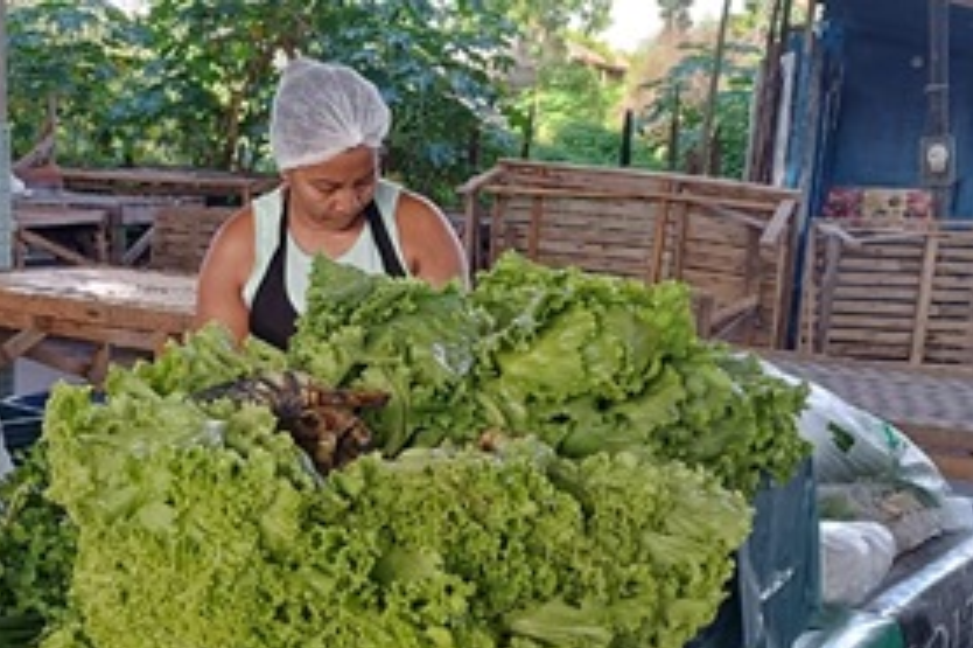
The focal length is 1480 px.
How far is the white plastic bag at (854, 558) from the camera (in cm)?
283.6
